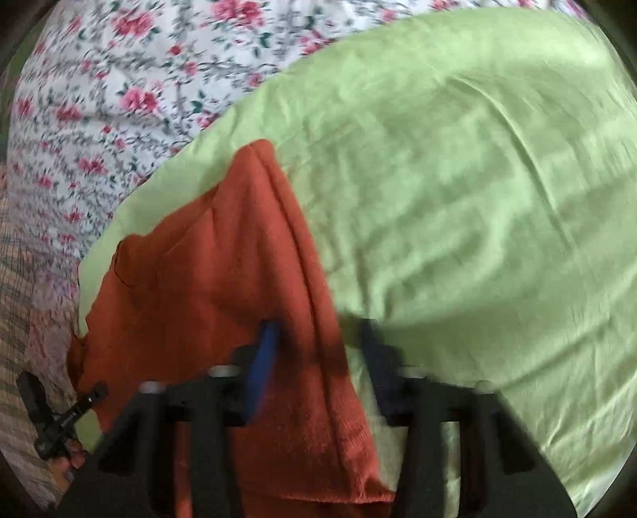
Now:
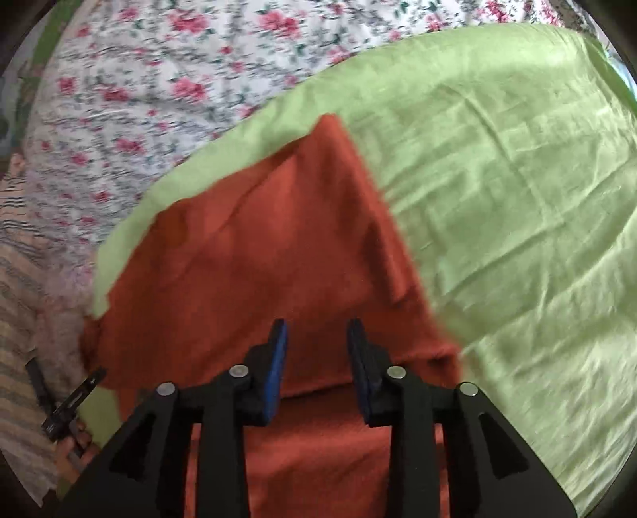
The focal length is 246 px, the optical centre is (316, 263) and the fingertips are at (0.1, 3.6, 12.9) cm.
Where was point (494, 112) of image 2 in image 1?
[528, 125]
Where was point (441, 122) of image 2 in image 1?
[453, 138]
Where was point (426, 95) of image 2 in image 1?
[431, 94]
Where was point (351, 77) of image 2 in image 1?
[328, 71]
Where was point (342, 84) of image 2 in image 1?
[316, 80]
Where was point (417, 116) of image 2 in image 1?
[416, 128]
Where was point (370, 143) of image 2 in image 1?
[343, 170]
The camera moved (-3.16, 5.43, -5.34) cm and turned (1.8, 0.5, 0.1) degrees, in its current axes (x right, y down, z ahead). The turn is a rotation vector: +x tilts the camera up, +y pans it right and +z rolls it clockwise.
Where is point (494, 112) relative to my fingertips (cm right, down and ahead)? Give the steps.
In image 1: (528, 125)
Lens distortion: too large to triangulate
Depth ≈ 14.3 cm
Right of the camera ≈ 15.7 cm
Down from the camera ≈ -13.4 cm
From the fingertips = (right, down, depth) - fingertips = (15.7, -13.4, 14.3) - (0.1, 3.6, 12.9) = (15.6, -17.0, 1.4) cm
If I closed now, would that point be between the fingertips? no
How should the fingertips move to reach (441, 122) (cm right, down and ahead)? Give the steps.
In image 1: (453, 138)
Lens distortion: too large to triangulate
Depth ≈ 16.5 cm
Right of the camera ≈ 10.7 cm
Down from the camera ≈ -12.1 cm
From the fingertips = (right, down, depth) - fingertips = (10.7, -12.1, 16.5) - (0.1, 3.6, 12.9) = (10.6, -15.7, 3.6) cm
If I closed now, would that point be between the fingertips? no
